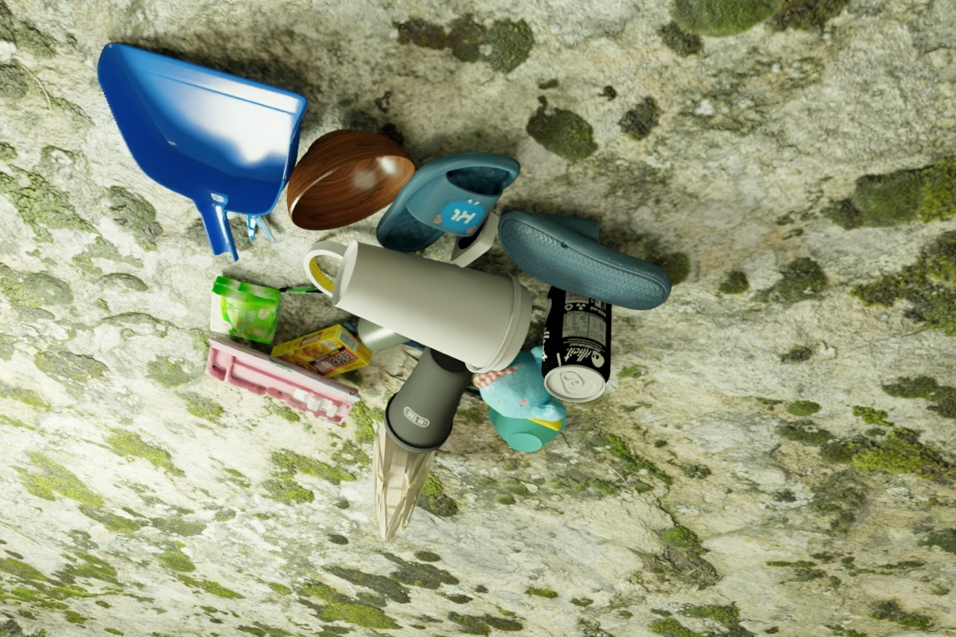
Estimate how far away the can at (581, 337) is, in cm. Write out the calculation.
Edges: (578, 295), (574, 402)
Actual size parallel to the image plane ≈ 13.1 cm
Size in pixels = √((578 - 574)² + (402 - 295)²) = 107 px
Focal length ≈ 820 px
Distance from the camera = focal length × actual size / size in pixels = 820 × 13.1 / 107 = 100.4 cm
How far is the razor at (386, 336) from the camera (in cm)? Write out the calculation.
Edges: (346, 321), (420, 350)
Actual size parallel to the image plane ≈ 11.4 cm
Size in pixels = √((420 - 346)² + (350 - 321)²) = 79 px
Distance from the camera = focal length × actual size / size in pixels = 820 × 11.4 / 79 = 118.3 cm
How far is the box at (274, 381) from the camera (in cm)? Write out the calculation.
Edges: (209, 353), (351, 408)
Actual size parallel to the image plane ≈ 22.7 cm
Size in pixels = √((351 - 209)² + (408 - 353)²) = 152 px
Distance from the camera = focal length × actual size / size in pixels = 820 × 22.7 / 152 = 122.5 cm
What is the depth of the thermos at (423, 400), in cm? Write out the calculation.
Edges: (450, 356), (405, 448)
Actual size parallel to the image plane ≈ 14.6 cm
Size in pixels = √((450 - 405)² + (448 - 356)²) = 102 px
Distance from the camera = focal length × actual size / size in pixels = 820 × 14.6 / 102 = 117.4 cm
